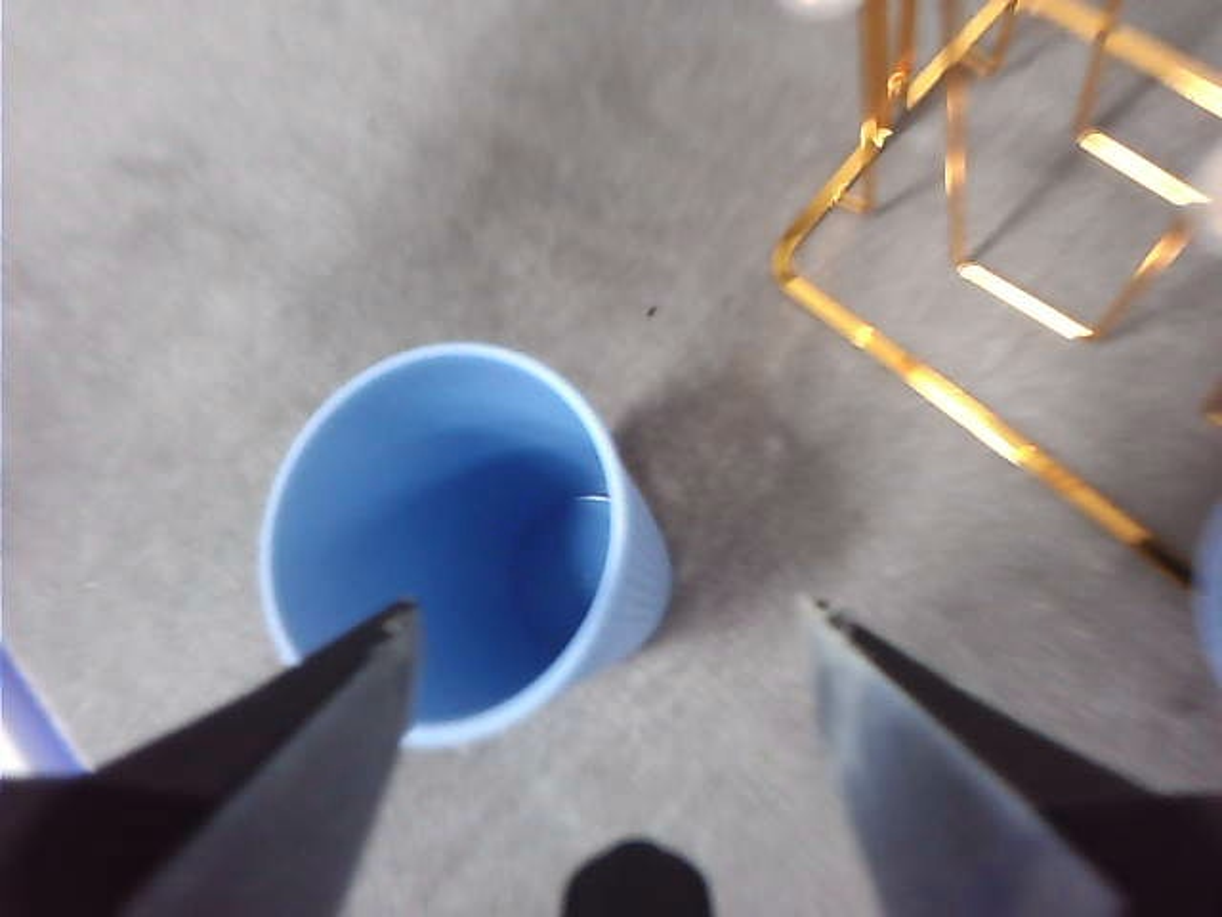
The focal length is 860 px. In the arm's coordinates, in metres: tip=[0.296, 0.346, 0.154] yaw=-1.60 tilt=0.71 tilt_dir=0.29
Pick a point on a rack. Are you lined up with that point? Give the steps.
Rack: at (991, 287)
Spot straight below the gripper: (733, 670)
Gap right in the image: about 0.083 m
Gap up in the image: about 0.114 m
Image right, in the arm's axes = (cos(yaw), sin(yaw)) = (cos(-1.60), sin(-1.60)) = (-0.029, -1.000)
Image up, in the arm's axes = (-sin(yaw), cos(yaw)) = (1.000, -0.029)
Move = gap right * image right + gap up * image up = 0.083 * (-0.029, -1.000) + 0.114 * (1.000, -0.029) = (0.112, -0.086) m
Target = tip + move = (0.296, 0.346) + (0.112, -0.086) = (0.408, 0.260) m
Distance to move = sqrt(0.112^2 + (-0.086)^2) = 0.141 m
Lined up (within 0.02 m)? 0.141 >= 0.02, so no
